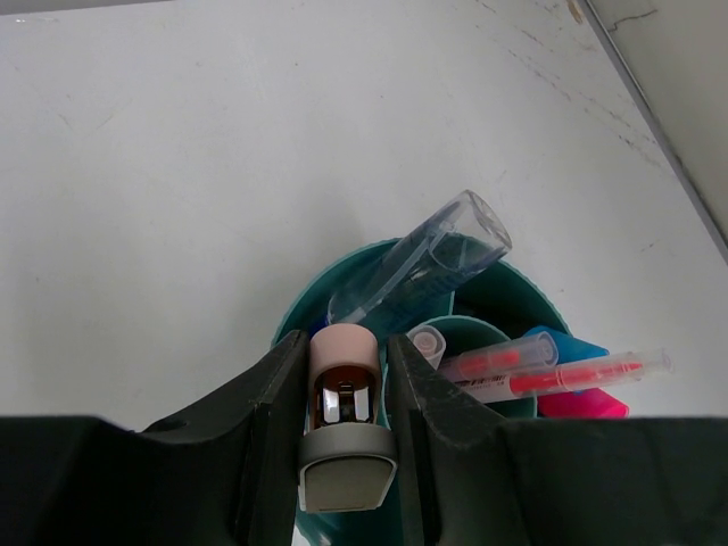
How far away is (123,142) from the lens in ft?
0.965

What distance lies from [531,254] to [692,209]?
16.2 cm

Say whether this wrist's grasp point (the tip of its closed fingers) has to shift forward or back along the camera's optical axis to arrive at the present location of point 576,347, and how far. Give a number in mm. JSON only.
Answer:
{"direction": "forward", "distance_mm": 38}

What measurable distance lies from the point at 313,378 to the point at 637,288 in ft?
1.076

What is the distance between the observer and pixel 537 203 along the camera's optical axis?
342 mm

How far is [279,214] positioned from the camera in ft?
0.985

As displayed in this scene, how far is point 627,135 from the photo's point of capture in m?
0.380

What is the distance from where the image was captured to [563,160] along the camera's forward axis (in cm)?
35.9

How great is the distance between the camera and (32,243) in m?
0.266

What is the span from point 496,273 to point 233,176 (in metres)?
0.188

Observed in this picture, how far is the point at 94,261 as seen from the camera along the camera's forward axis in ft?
0.885

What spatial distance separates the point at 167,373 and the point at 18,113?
0.199 metres

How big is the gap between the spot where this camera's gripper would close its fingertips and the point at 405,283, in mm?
49

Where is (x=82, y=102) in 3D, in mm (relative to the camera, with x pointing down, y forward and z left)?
(-119, 297, 192)

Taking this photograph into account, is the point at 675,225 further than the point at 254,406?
Yes

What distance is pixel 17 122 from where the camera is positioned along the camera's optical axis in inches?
11.22

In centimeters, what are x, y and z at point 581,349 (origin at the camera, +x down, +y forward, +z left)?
(2.9, 18.6, -9.0)

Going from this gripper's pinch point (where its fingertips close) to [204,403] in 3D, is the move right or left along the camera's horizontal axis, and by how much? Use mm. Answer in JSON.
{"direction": "left", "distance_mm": 23}

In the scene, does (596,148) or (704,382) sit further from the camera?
(596,148)

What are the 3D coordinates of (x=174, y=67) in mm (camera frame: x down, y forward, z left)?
(-152, 317, 138)

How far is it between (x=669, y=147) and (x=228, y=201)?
0.373 m

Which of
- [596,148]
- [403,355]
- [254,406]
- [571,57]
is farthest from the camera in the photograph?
[571,57]

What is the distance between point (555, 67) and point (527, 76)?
0.032m

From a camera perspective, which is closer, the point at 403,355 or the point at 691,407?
the point at 403,355

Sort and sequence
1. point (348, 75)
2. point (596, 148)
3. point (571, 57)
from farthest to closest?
point (571, 57) > point (596, 148) > point (348, 75)

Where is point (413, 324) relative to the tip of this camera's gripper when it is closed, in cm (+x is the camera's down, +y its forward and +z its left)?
(0.4, 5.1, -2.7)

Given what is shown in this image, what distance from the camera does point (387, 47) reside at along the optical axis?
1.173 ft
